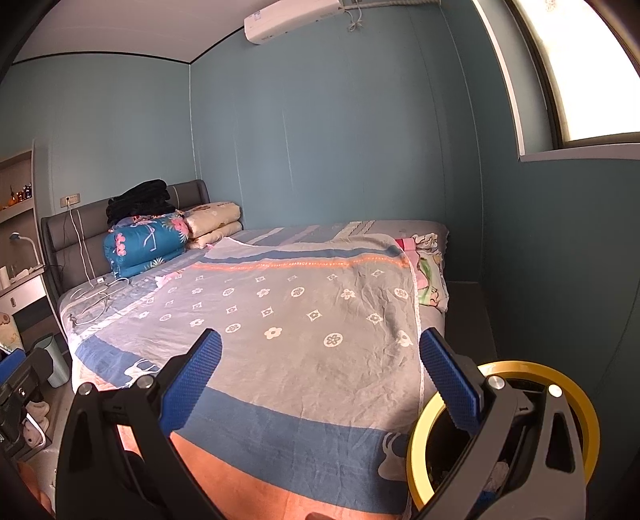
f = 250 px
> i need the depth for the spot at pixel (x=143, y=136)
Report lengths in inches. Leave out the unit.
69.9
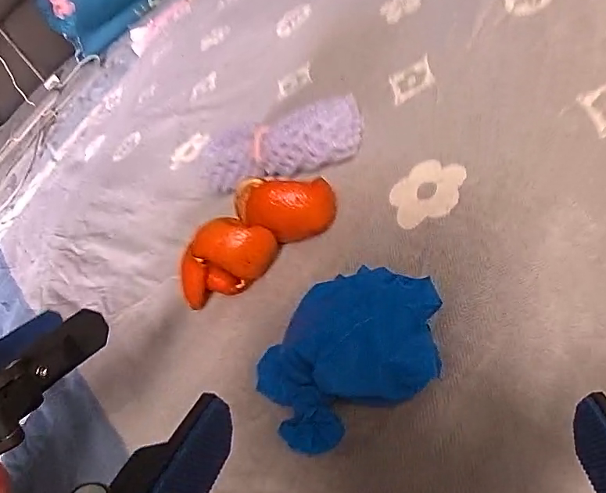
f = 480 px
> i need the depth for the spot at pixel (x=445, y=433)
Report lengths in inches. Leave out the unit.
6.9
